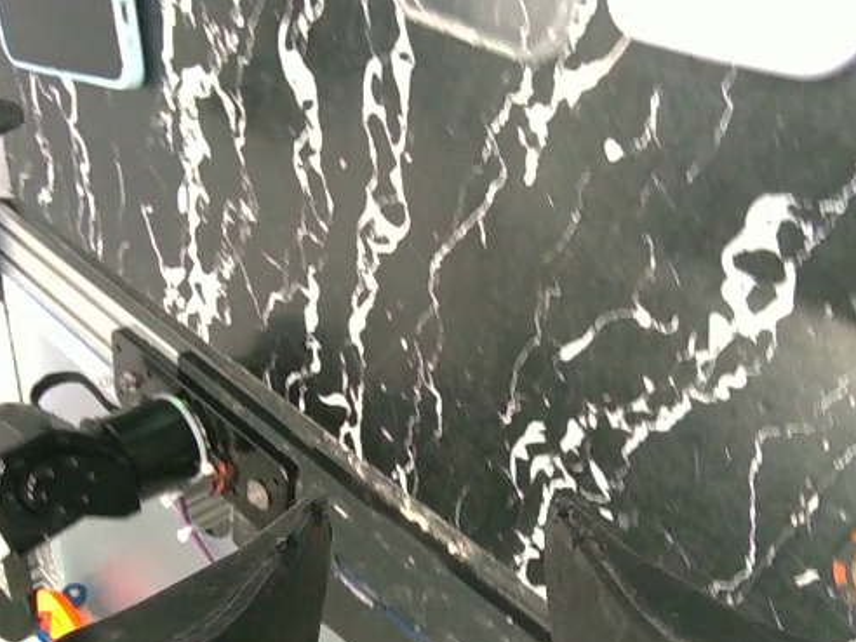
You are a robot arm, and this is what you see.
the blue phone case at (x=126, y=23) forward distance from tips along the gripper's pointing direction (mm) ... 306
